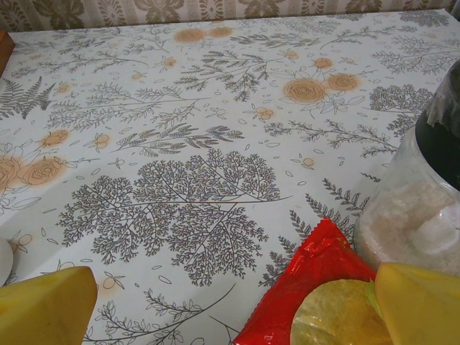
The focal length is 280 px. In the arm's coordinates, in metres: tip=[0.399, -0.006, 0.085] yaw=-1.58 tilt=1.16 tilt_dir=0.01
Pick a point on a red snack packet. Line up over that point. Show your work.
Red snack packet: pixel (316, 287)
Where the gripper would land: (241, 324)
Gap right in the picture ≈ 0.038 m
Gap up in the picture ≈ 0.013 m
Picture right, in the arm's axes = (cos(yaw), sin(yaw)) = (cos(-1.58), sin(-1.58)) = (-0.009, -1.000)
Picture up, in the arm's axes = (-sin(yaw), cos(yaw)) = (1.000, -0.009)
Move = gap right * picture right + gap up * picture up = 0.038 * (-0.009, -1.000) + 0.013 * (1.000, -0.009) = (0.013, -0.038) m
New position = tip + move = (0.399, -0.006) + (0.013, -0.038) = (0.412, -0.044) m
Distance to move = sqrt(0.013^2 + (-0.038)^2) = 0.040 m
Lined up before moving (within 0.02 m)? 0.040 >= 0.02, so no
